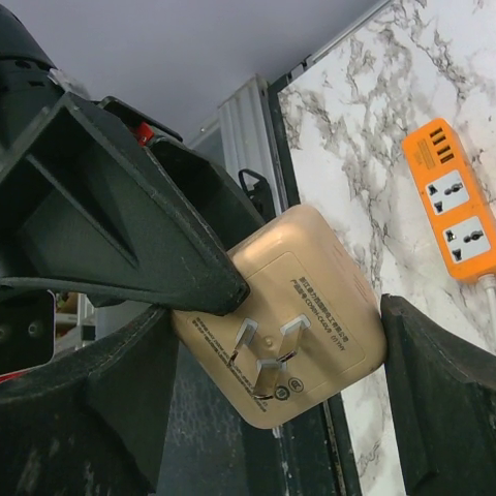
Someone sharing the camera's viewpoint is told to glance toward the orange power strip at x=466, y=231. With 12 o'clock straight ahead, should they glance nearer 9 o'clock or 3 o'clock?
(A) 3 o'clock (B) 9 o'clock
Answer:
A
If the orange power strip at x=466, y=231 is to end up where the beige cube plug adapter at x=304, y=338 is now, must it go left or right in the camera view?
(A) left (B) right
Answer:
A
